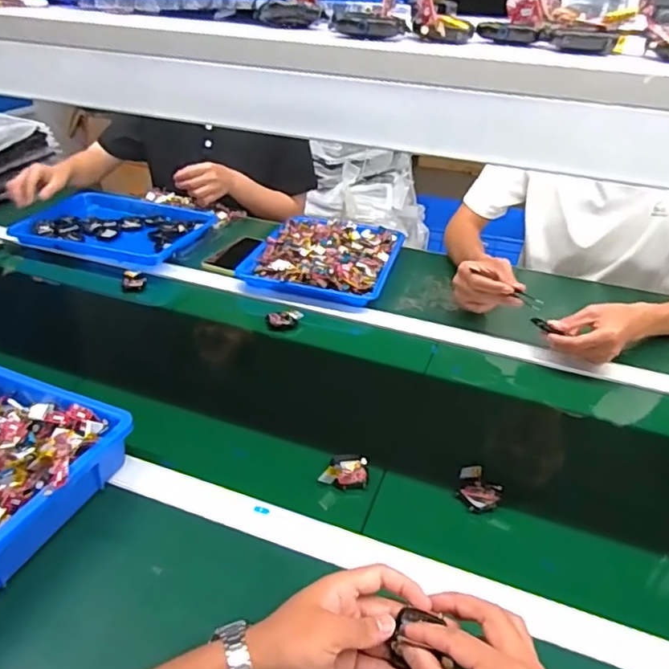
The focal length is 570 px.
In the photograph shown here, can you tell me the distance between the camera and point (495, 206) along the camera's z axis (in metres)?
1.091

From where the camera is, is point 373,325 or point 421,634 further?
point 373,325

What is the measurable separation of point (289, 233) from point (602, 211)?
0.545 meters

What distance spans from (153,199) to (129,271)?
0.336 m

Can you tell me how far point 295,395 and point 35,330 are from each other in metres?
0.621

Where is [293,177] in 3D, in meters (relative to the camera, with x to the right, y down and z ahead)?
(-0.093, -0.350, 1.282)

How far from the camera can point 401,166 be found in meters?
1.854

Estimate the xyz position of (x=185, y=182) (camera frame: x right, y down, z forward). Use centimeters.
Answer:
(-29.6, -30.0, 112.7)

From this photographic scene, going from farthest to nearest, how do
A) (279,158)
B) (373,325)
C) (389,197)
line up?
(389,197) > (279,158) > (373,325)

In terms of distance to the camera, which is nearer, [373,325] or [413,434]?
[373,325]

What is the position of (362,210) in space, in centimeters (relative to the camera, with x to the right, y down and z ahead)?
(8.0, -36.2, 168.3)

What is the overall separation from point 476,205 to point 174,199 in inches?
24.36

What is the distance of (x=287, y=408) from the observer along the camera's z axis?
1371 millimetres

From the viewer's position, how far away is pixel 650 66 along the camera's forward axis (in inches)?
13.96

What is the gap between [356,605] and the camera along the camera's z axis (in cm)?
41.9

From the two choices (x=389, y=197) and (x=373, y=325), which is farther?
(x=389, y=197)

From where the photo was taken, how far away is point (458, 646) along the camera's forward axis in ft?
1.212

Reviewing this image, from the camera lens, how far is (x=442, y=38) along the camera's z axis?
0.358 metres

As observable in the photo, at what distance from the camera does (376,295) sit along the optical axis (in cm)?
91.4

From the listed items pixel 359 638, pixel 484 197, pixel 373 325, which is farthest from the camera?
pixel 484 197

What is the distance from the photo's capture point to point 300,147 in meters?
1.249

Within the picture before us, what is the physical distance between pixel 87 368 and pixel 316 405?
556 millimetres

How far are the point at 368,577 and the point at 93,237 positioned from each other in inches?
33.44
